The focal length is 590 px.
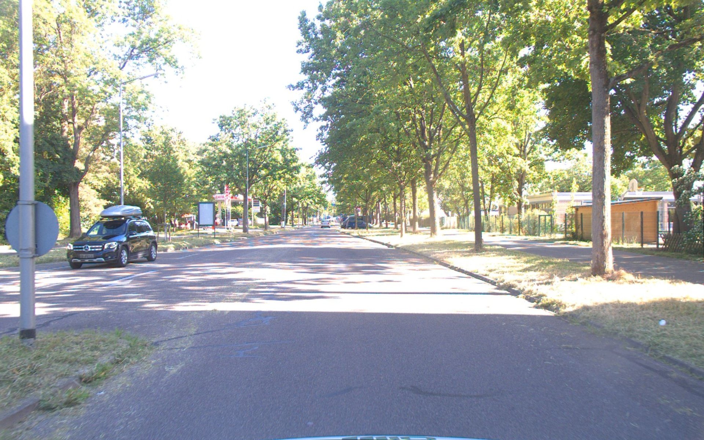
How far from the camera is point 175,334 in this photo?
780cm

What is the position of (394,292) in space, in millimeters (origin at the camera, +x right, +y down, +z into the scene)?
(767, 1516, 12352)

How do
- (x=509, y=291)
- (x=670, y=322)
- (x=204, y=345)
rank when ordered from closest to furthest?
(x=204, y=345), (x=670, y=322), (x=509, y=291)

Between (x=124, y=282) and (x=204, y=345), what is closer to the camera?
(x=204, y=345)

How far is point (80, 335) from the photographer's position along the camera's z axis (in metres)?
7.31

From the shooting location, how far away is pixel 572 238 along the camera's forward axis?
111 ft

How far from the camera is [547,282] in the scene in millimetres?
12323

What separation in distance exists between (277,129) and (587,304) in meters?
55.5

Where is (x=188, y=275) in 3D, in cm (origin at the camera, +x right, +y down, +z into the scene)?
(-461, 153, 1612)

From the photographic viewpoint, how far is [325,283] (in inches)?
555

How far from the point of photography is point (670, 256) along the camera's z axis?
1971cm

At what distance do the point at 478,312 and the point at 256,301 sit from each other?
4006 millimetres

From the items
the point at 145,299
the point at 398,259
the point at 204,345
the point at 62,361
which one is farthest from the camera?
the point at 398,259

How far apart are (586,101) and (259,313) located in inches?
826

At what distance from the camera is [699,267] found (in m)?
15.8

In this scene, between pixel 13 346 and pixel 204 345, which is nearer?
pixel 13 346

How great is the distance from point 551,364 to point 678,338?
6.22ft

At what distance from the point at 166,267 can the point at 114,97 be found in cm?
2479

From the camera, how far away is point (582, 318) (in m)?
9.08

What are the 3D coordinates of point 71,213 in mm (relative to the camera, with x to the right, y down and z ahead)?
(-24216, -242, 50094)

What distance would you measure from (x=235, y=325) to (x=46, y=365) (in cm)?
319

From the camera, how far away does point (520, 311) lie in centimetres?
984

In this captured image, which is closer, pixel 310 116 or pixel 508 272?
pixel 508 272
